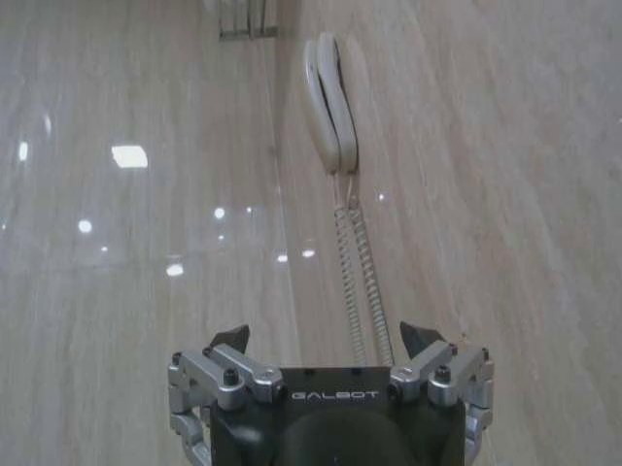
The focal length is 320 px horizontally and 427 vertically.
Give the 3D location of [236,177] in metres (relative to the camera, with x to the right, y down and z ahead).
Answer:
(-0.271, -0.162, 1.121)

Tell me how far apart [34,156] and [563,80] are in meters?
1.28

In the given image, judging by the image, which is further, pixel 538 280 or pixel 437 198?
pixel 437 198

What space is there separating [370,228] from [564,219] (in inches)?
10.68

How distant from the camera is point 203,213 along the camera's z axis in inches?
41.52

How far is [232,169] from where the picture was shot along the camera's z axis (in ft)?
3.68

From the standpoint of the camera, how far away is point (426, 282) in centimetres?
33.6

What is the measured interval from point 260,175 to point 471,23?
3.125ft

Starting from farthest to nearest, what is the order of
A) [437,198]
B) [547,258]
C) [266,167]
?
[266,167], [437,198], [547,258]

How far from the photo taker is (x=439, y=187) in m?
0.30

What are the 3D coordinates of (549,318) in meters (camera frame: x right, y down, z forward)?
(0.156, 0.040, 0.206)

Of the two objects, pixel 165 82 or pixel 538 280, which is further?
pixel 165 82

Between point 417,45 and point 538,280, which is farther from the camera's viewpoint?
point 417,45

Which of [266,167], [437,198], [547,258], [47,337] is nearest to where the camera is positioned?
[547,258]

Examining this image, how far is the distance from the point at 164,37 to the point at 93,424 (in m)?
1.00

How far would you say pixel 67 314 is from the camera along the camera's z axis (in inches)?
34.69

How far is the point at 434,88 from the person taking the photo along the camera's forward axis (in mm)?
300

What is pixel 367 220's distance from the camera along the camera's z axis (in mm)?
463

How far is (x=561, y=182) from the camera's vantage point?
19.2 centimetres

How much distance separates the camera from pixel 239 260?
41.49 inches

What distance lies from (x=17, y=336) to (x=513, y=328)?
114.3 centimetres

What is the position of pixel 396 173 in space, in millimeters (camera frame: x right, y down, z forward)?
(99, -58, 379)

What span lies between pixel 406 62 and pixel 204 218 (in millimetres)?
852
